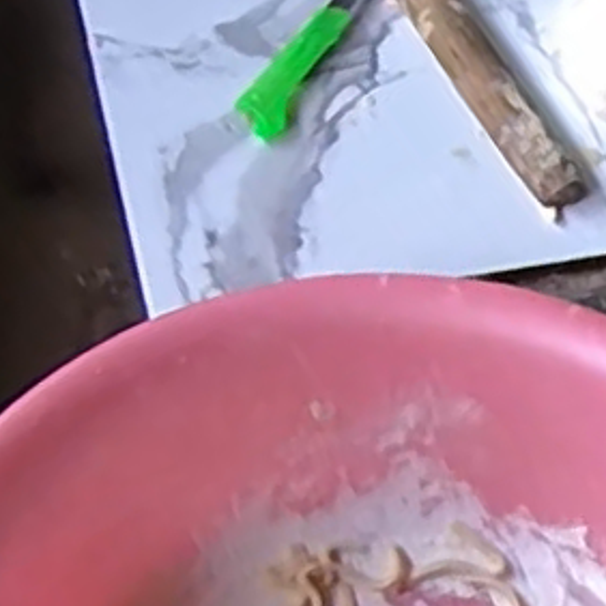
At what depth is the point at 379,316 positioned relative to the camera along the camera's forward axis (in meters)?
0.552

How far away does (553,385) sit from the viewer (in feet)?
1.807

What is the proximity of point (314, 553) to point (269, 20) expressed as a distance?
42.5cm

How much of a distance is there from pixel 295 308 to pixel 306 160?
23.6 centimetres

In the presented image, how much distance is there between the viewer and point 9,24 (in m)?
1.651

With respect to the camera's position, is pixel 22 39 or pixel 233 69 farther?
pixel 22 39

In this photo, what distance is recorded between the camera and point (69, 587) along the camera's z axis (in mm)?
519

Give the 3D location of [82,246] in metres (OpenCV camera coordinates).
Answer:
(-0.342, -0.089, 1.859)

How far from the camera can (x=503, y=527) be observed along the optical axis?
1.936 ft

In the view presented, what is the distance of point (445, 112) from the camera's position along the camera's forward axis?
2.615 feet

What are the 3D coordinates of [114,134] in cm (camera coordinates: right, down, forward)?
(-12.2, -11.0, 77.6)

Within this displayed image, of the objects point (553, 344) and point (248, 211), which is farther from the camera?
point (248, 211)

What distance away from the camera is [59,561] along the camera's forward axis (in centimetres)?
51.4

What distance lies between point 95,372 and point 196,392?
1.97 inches

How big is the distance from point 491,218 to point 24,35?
1.099 meters

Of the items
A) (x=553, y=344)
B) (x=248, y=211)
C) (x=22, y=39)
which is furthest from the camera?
(x=22, y=39)

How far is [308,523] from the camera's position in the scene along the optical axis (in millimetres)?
590

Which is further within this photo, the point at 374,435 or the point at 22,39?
the point at 22,39

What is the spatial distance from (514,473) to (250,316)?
15.1 centimetres

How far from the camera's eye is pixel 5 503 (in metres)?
0.490

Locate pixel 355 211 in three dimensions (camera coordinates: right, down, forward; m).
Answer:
(0.032, -0.056, 0.735)

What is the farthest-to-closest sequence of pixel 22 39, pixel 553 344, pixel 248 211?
pixel 22 39, pixel 248 211, pixel 553 344

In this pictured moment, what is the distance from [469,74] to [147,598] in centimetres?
41.9
